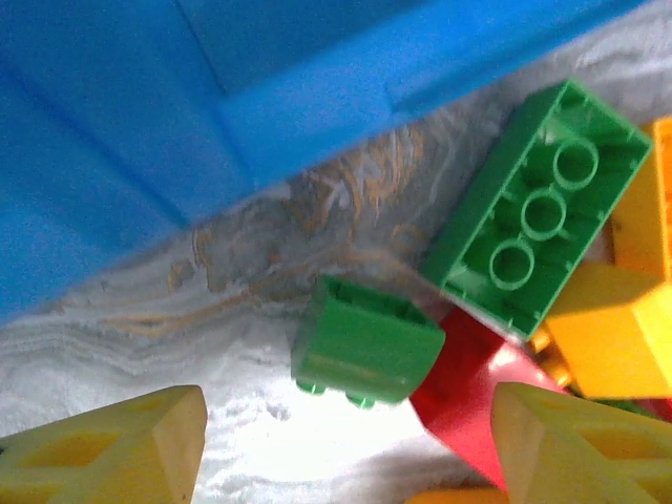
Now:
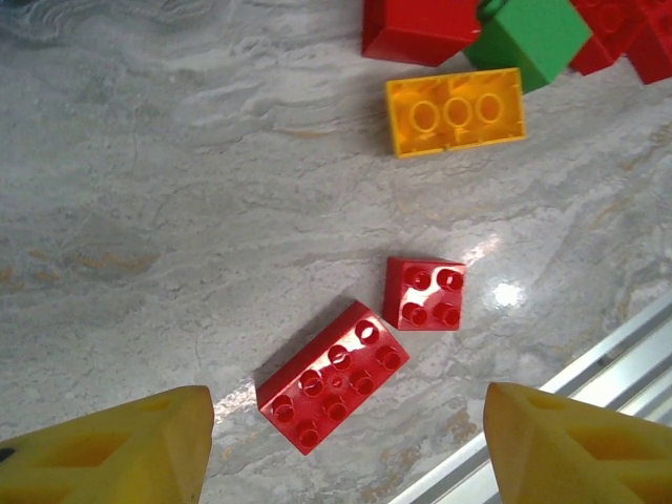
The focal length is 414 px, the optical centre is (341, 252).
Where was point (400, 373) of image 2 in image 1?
out of view
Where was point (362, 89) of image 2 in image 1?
[375, 473]
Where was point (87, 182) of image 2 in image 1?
out of view
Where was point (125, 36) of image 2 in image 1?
[76, 385]
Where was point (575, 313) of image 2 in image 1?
out of view
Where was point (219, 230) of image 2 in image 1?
out of view
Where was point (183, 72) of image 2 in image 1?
hidden
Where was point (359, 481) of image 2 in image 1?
out of view
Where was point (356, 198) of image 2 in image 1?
out of view
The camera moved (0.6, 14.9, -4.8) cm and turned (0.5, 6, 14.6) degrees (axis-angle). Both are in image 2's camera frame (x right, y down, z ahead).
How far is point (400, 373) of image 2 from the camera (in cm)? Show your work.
Match in image 1: out of view, so can't triangulate
Estimated depth ≈ 20.8 cm
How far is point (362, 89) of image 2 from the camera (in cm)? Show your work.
Match in image 1: (375, 473)
Lens distortion: small
Corrected for the turn = (375, 473) rotated by (-0.5, -6, -14.6) degrees = (387, 465)
Disparity in y = 465 - 89 = 376 px
Pixels from centre = 465 - 252 = 213 px
Depth = (focal length · move down - pixels from centre · move ahead) / disparity = (414 · 14.9 - 213 · (-4.8)) / 376 = (6168.6 - (-1022.4)) / 376 = 7191 / 376 = 19.1 cm
